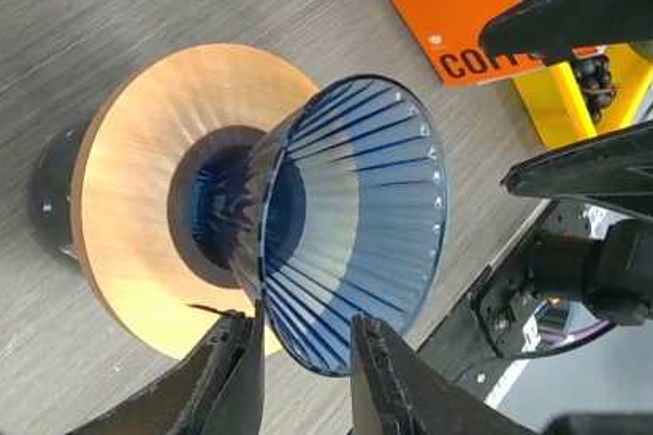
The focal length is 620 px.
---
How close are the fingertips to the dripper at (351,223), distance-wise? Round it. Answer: 4 in.
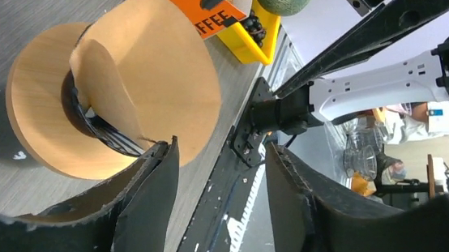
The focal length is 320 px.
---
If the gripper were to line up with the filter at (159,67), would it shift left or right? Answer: Left.
